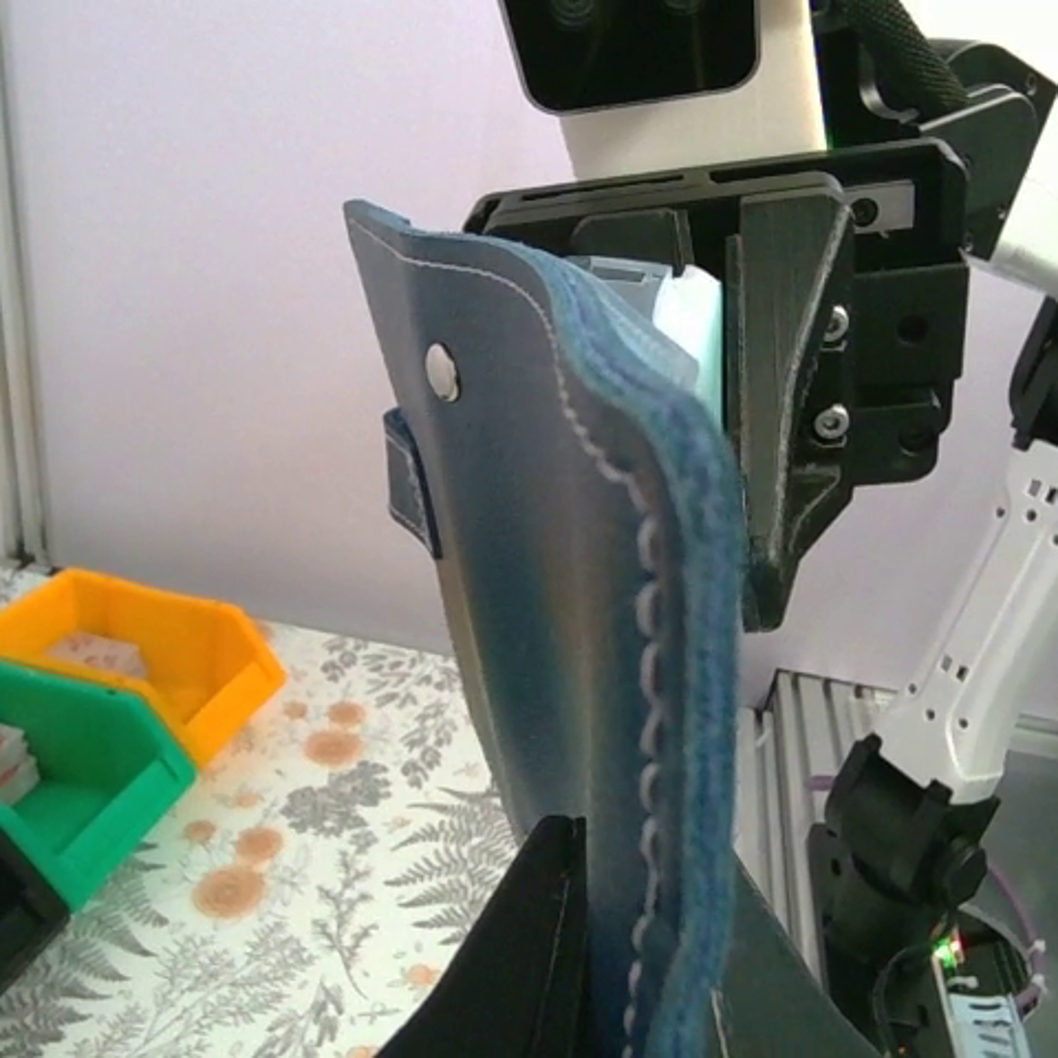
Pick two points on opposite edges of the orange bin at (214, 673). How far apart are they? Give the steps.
Actual size ≈ 18.2 cm
Opposite edges: (30, 595), (258, 705)
Size in pixels = √((258 − 30)² + (705 − 595)²) = 253 px
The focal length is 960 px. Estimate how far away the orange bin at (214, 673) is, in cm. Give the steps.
Depth = focal length × actual size / size in pixels = 960 × 18.2 / 253 = 69.1 cm
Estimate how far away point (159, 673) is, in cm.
72.6
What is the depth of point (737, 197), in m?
0.174
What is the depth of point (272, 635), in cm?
82.1
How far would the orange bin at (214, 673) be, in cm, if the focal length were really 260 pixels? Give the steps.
Depth = focal length × actual size / size in pixels = 260 × 18.2 / 253 = 18.7 cm
